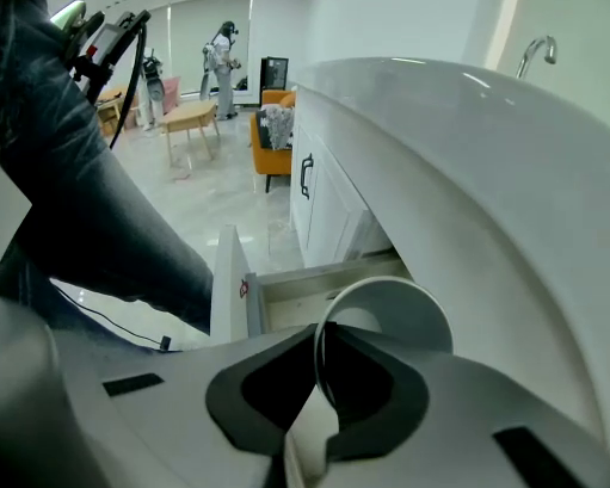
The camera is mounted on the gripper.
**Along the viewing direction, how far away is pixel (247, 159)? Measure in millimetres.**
1609 millimetres

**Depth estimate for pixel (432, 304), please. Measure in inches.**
3.8 inches

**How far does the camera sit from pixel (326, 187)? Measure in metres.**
0.351 metres

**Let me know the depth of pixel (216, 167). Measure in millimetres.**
1490 millimetres

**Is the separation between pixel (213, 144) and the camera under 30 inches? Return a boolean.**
false

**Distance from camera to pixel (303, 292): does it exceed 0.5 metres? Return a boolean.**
false

